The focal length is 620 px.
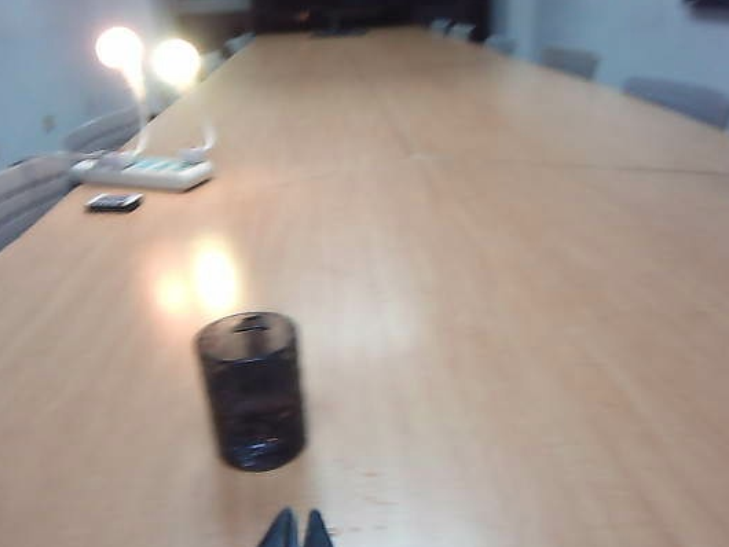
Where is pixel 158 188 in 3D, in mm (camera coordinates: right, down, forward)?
(-399, -164, 1210)

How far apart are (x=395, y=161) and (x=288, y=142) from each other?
35.5 centimetres

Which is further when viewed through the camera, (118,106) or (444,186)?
(118,106)

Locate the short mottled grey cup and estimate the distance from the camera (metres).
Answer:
(253,391), 0.440 metres

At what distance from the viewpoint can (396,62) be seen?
3069mm

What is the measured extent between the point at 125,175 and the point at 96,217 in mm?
183

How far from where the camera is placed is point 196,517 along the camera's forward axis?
1.401 ft

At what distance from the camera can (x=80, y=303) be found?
75.7 cm

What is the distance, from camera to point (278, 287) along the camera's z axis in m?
0.77

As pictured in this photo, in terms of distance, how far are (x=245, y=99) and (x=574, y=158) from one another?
1355mm

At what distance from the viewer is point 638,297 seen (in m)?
0.70

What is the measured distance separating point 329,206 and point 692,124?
37.71 inches

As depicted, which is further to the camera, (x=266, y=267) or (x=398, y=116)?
(x=398, y=116)

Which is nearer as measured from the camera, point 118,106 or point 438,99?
point 438,99

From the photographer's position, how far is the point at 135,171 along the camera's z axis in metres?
1.23

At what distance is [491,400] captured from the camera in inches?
21.14

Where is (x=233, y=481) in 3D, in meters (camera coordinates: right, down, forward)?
(-0.097, 0.153, 0.458)

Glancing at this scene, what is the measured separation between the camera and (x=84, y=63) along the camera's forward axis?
15.797ft
